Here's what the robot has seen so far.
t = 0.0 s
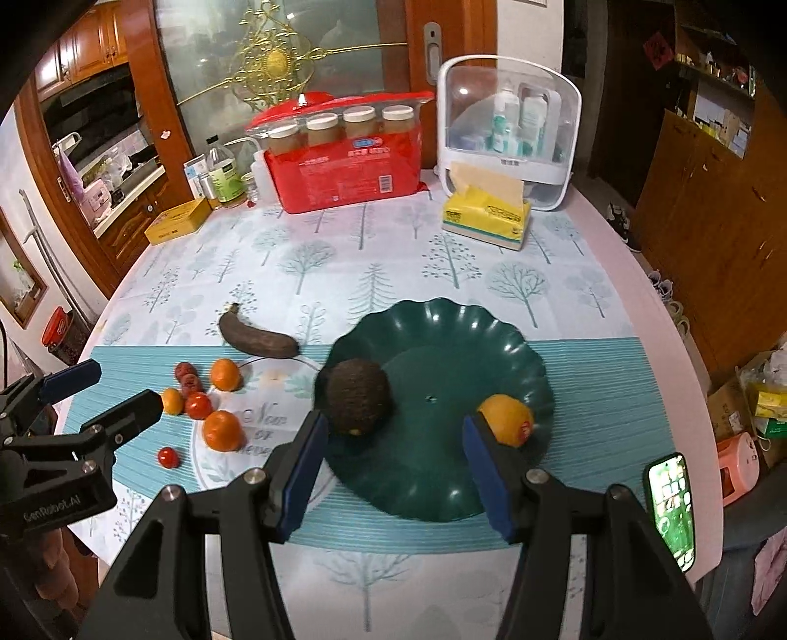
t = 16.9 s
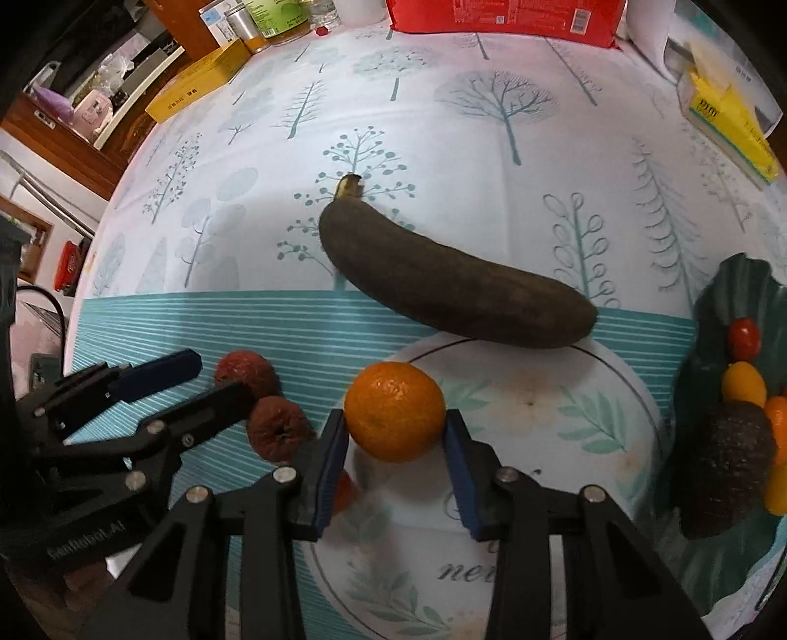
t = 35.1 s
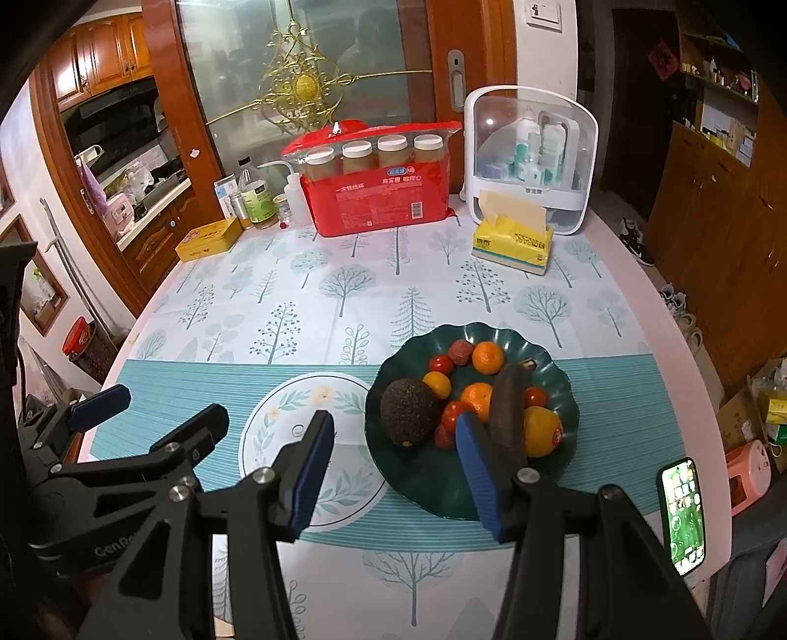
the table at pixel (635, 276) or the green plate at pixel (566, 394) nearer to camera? Between the table at pixel (635, 276) and the green plate at pixel (566, 394), the one more in the foreground is the green plate.
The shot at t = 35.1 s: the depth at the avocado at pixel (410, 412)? The distance from the camera to the avocado at pixel (410, 412) comes out to 11.1 inches.
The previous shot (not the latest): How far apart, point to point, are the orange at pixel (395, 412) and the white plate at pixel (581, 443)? Measured point to point, the orange at pixel (395, 412) and the white plate at pixel (581, 443) are 3.5 inches apart.
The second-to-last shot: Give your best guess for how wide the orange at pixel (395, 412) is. The real width of the orange at pixel (395, 412) is roughly 1.5 inches.
